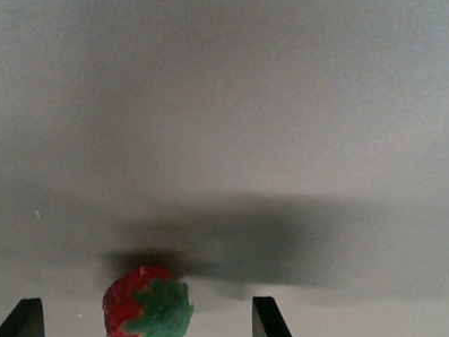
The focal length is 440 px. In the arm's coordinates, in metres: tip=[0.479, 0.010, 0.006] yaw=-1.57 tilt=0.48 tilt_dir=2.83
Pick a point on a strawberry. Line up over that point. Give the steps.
Strawberry: pixel (147, 309)
Spot straight below the gripper: (148, 312)
Offset right in the image ≈ 0.002 m
Offset up in the image ≈ 0.014 m
Image right, in the arm's axes = (cos(yaw), sin(yaw)) = (cos(-1.57), sin(-1.57)) = (0.001, -1.000)
Image up, in the arm's axes = (-sin(yaw), cos(yaw)) = (1.000, 0.001)
Move = offset right × image right + offset up × image up = 0.002 × (0.001, -1.000) + 0.014 × (1.000, 0.001) = (0.014, -0.002) m
Goal = tip + move = (0.479, 0.010) + (0.014, -0.002) = (0.493, 0.008) m
Distance to move = √(0.014² + (-0.002)²) = 0.014 m
Lined up to begin with (within 0.02 m)? 0.014 < 0.02, so yes
